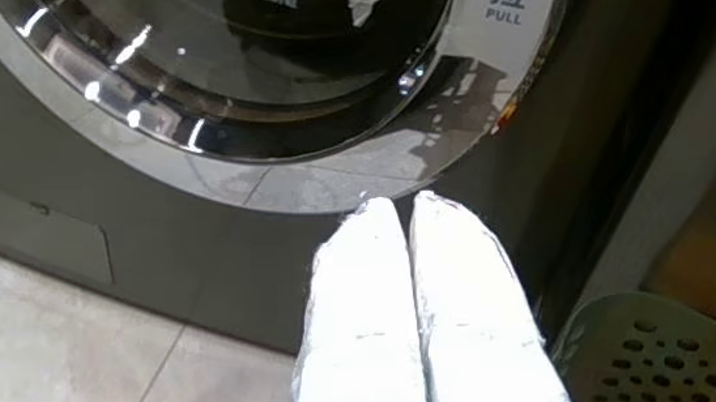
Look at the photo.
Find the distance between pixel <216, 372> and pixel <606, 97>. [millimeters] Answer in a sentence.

Measured point to point, pixel <216, 372> and pixel <606, 97> are 583 mm apart.

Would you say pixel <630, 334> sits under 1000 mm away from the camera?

Yes.

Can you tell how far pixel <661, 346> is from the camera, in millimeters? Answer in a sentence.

The distance from the camera to pixel <661, 346> is 787 mm.

